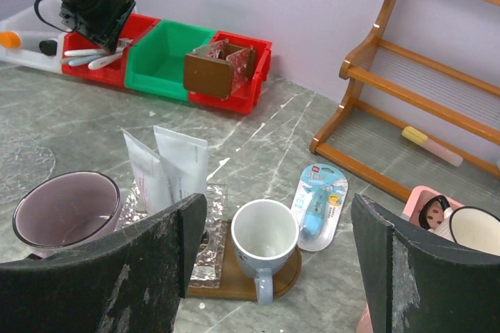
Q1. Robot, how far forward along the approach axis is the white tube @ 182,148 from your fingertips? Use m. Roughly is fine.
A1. About 0.10 m.

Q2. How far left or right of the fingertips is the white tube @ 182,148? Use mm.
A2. Left: 87 mm.

